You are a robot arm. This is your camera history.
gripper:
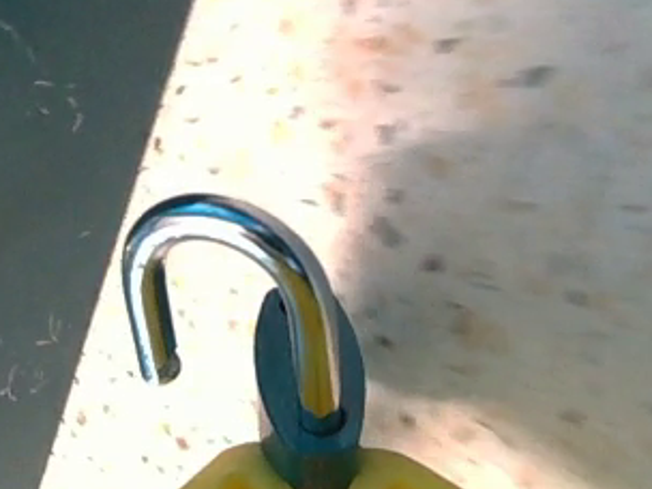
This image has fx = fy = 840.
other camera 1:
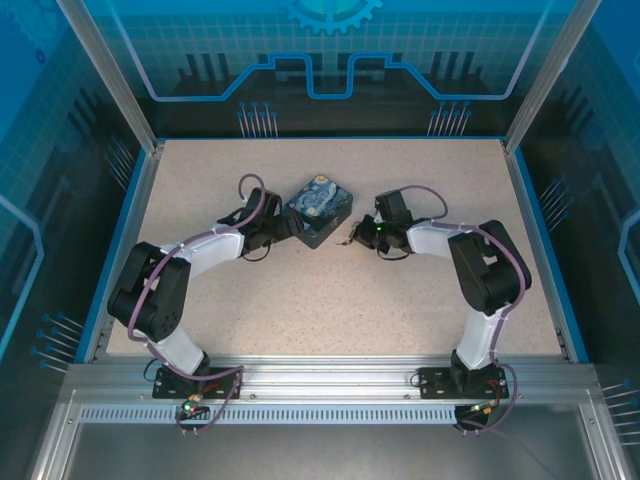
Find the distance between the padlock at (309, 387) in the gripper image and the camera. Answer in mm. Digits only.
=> 89
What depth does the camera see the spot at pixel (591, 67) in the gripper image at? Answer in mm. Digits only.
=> 88
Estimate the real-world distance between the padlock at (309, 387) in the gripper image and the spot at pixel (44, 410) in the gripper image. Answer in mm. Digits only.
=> 87
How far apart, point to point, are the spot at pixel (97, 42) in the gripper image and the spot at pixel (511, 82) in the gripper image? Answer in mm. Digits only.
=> 56
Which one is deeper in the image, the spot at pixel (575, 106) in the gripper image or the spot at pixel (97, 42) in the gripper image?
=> spot at pixel (97, 42) in the gripper image
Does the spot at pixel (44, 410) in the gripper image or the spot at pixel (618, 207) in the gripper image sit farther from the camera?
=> spot at pixel (44, 410) in the gripper image
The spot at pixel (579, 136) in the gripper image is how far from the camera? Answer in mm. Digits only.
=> 90
